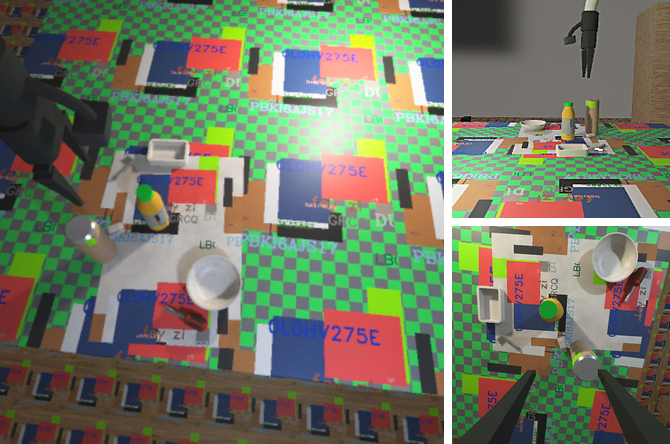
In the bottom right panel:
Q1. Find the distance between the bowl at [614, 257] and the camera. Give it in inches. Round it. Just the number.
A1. 12

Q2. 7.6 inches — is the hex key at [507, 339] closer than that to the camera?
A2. no

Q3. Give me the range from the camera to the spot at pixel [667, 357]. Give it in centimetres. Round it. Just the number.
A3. 112

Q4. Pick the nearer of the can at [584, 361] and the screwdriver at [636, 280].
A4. can

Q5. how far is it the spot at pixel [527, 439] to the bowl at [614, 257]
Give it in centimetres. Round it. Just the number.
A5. 61

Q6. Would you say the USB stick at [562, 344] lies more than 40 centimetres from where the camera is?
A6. no

